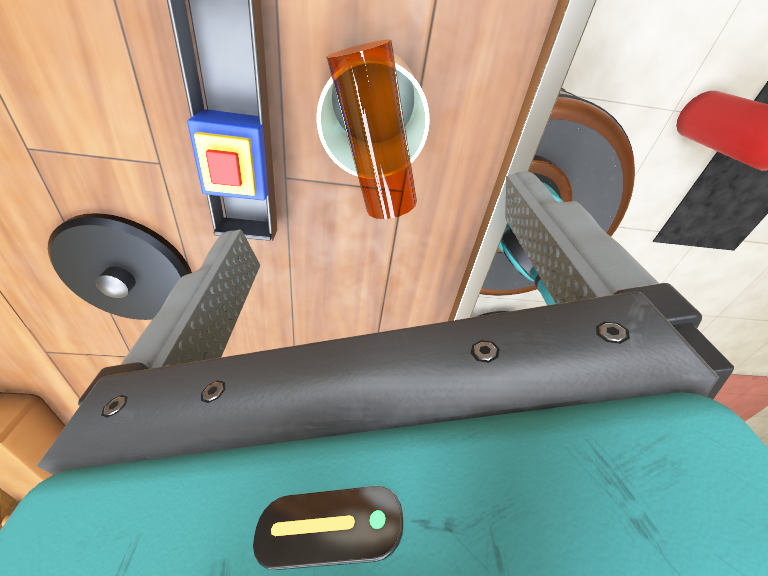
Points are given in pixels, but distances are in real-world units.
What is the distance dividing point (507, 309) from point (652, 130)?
924mm

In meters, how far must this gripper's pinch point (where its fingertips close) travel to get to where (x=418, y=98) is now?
0.198

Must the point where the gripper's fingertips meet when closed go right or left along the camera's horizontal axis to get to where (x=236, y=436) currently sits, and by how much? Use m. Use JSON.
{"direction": "left", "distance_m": 0.019}

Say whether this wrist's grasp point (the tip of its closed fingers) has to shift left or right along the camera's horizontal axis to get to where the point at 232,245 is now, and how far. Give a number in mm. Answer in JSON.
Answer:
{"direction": "left", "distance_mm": 56}

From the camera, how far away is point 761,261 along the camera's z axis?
163.3 cm

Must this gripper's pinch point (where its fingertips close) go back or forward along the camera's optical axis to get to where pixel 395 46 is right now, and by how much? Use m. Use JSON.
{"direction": "forward", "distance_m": 0.160}

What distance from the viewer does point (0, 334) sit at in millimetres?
527

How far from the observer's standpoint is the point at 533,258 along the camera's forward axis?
12.0 centimetres

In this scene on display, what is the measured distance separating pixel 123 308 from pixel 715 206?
1.996 meters

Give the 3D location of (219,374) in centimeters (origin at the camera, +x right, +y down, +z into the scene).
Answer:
(-3.2, 1.7, 6.9)

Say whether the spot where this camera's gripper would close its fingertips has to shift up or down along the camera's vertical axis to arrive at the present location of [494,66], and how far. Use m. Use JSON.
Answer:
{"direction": "up", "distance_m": 0.176}

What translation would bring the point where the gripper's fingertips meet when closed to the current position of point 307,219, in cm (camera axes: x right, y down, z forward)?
(-8.6, -5.4, 26.6)

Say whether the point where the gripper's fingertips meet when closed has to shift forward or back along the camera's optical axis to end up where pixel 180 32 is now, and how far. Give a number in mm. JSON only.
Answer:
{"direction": "forward", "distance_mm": 123}

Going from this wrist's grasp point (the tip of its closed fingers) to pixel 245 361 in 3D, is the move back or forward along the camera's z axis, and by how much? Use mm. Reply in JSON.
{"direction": "back", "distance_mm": 80}

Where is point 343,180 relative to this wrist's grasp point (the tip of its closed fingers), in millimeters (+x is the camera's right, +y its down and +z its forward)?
(-40, -91, 237)

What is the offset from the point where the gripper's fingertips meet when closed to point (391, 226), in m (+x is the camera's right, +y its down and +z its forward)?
(0.014, -0.047, 0.275)

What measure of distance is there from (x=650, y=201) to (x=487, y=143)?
1454mm

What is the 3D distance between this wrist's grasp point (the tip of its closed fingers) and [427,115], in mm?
158

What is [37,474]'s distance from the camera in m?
0.632

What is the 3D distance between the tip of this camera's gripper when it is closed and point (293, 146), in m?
0.259
